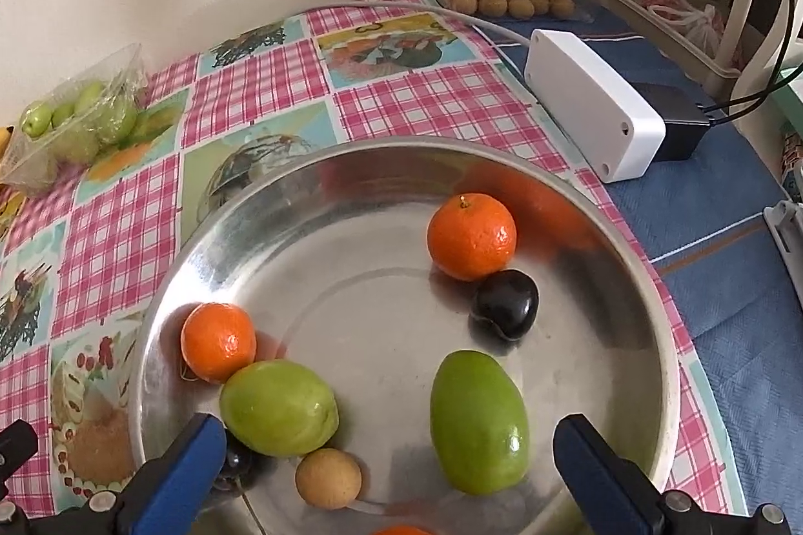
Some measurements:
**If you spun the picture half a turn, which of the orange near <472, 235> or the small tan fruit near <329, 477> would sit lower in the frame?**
The orange.

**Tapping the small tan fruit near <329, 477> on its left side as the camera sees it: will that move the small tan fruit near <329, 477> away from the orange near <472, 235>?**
No.

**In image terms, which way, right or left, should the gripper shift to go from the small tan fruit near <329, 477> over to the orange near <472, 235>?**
Right.

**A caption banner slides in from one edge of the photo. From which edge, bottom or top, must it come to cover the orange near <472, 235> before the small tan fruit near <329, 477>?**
Top.

